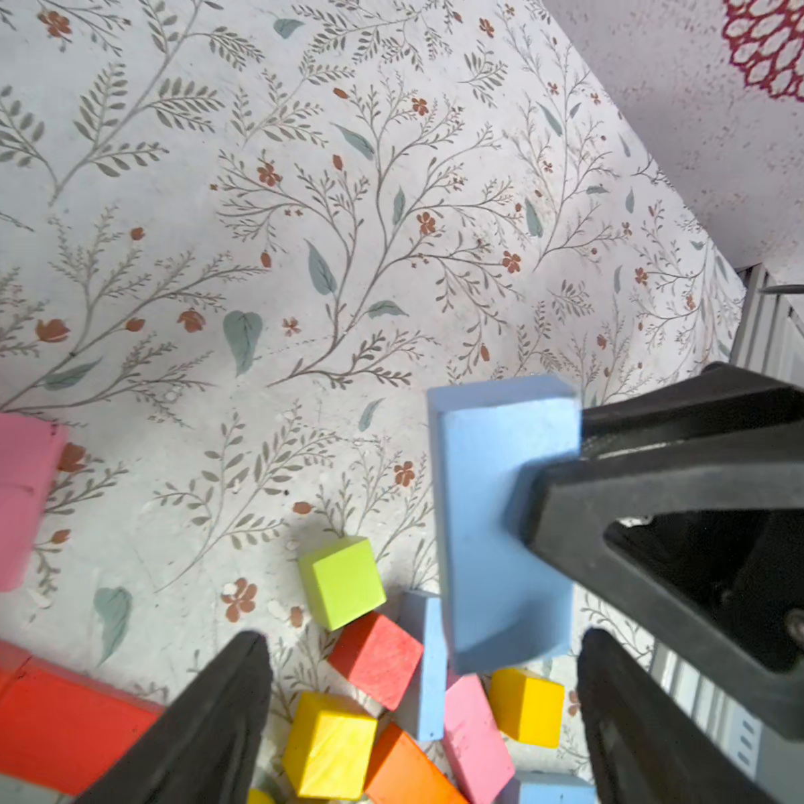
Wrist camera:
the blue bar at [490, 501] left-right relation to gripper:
right
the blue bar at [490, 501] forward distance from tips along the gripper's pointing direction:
1 cm
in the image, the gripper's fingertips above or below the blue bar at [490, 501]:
below
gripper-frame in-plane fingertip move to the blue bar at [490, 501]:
right 1 cm and up 3 cm
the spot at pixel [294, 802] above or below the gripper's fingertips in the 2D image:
below
